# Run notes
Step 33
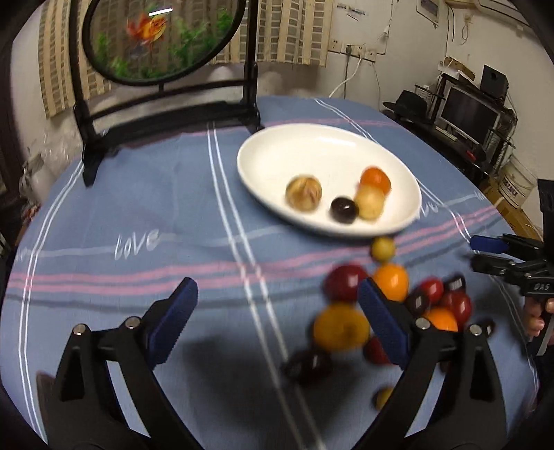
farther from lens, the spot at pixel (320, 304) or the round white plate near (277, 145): The round white plate near (277, 145).
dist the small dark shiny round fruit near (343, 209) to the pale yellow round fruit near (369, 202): 3.4 cm.
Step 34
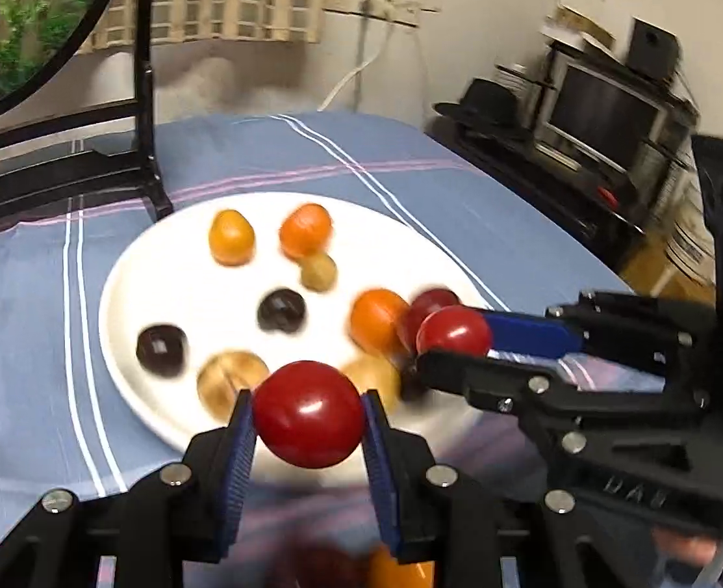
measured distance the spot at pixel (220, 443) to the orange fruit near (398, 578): 10.5 cm.
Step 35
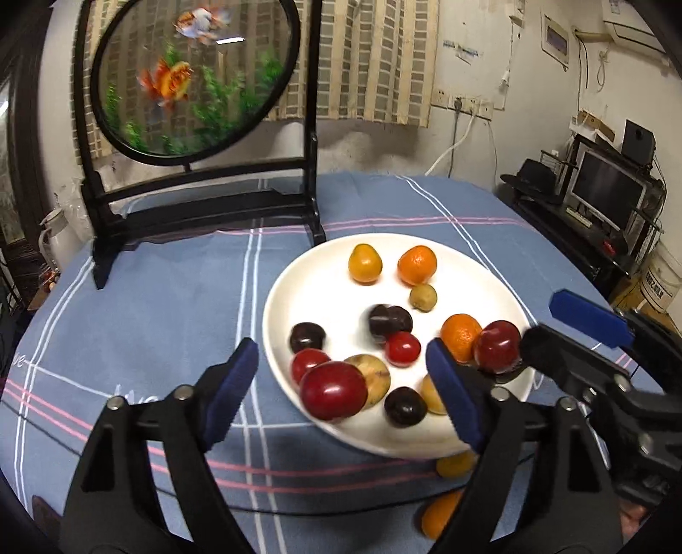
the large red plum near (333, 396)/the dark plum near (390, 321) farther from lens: The dark plum.
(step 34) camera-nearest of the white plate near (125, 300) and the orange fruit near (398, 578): The orange fruit.
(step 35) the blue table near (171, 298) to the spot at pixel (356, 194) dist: 35.0 cm.
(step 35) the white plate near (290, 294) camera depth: 24.6 cm.
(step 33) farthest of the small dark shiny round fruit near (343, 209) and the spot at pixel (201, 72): The spot at pixel (201, 72).
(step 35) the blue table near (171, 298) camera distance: 25.0 cm.
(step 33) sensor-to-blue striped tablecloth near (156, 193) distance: 24.8 cm.
